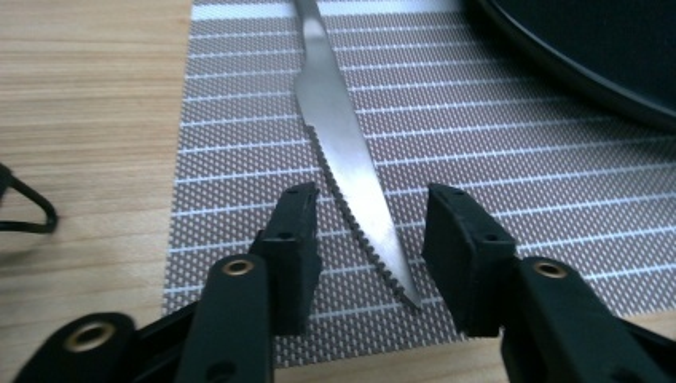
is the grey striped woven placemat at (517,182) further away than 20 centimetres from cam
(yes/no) no
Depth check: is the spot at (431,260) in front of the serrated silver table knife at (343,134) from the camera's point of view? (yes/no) yes
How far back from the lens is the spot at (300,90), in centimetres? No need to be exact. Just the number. 14
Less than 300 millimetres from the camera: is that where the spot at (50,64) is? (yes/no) yes
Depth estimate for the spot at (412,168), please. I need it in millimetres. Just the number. 129
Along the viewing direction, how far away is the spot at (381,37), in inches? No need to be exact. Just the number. 6
